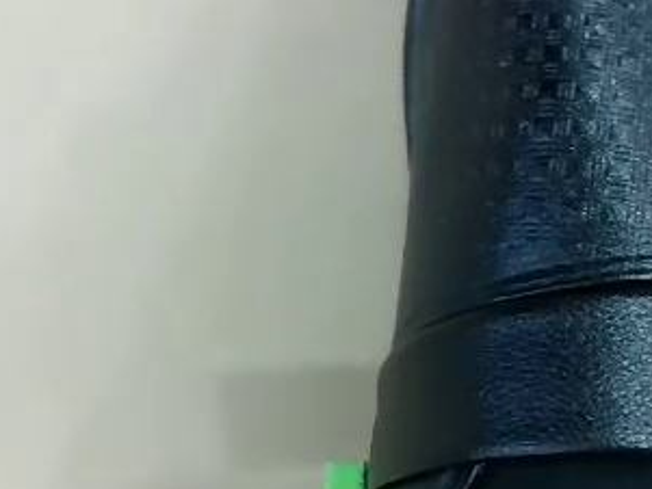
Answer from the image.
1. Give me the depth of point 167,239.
~17.8 cm
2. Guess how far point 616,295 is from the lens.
~9.9 cm
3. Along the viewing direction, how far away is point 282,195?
~17.6 cm
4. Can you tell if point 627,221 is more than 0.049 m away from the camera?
Yep
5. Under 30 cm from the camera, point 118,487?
Yep
